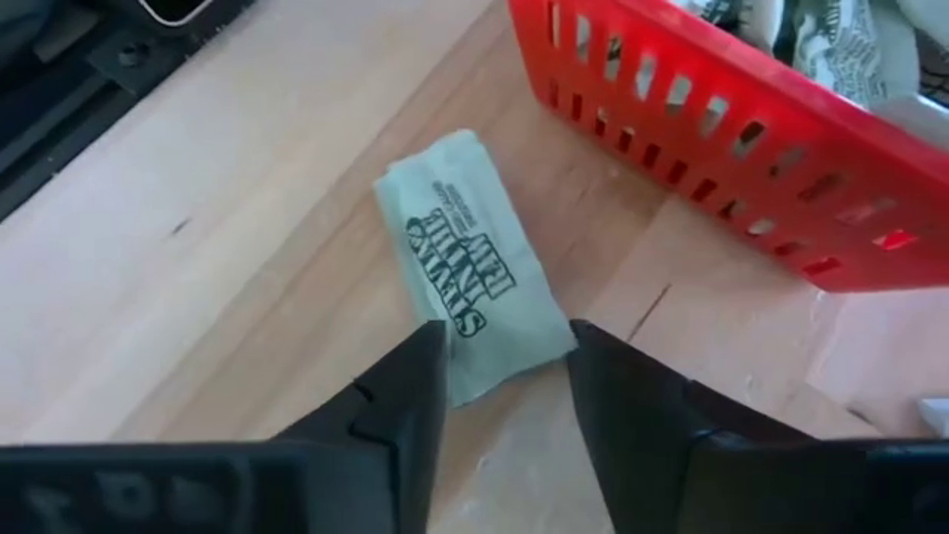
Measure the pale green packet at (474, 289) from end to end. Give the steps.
Physical size ≈ 6.1 cm
Opposite edges: (412, 156), (514, 374)
Size in pixels = √((514 − 412)² + (374 − 156)²) = 241 px
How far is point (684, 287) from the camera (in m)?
0.114
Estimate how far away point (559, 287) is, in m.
0.116
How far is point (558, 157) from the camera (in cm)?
12.8
